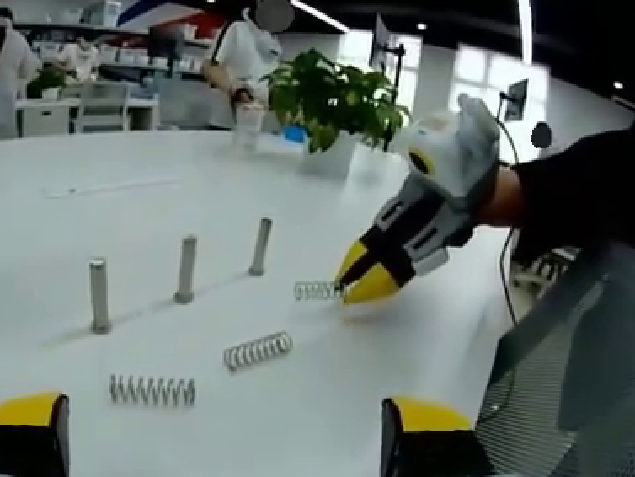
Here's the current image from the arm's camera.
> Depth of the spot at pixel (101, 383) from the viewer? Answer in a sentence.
Looking through the camera, the spot at pixel (101, 383) is about 178 mm away.
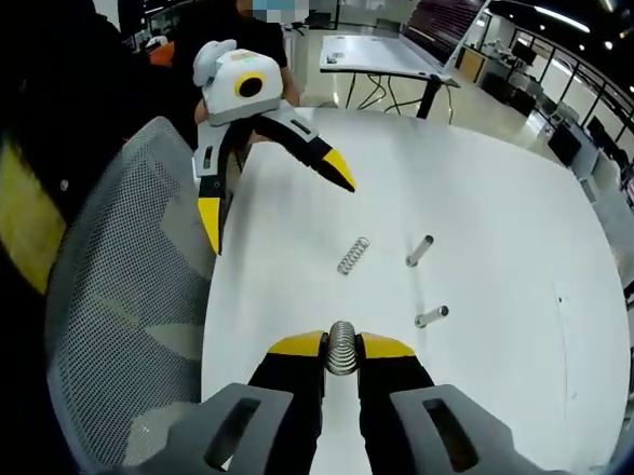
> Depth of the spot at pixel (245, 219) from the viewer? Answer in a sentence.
Looking through the camera, the spot at pixel (245, 219) is about 313 mm away.
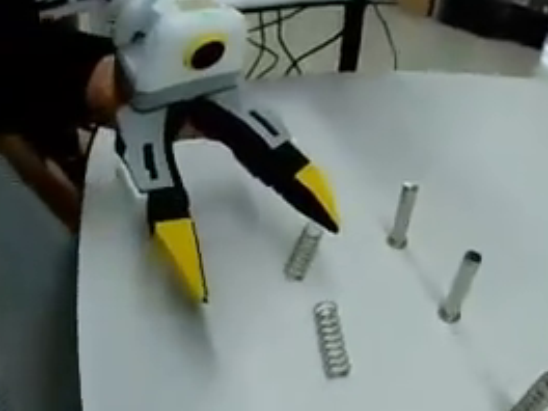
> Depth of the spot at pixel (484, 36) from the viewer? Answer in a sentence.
Looking through the camera, the spot at pixel (484, 36) is about 4244 mm away.
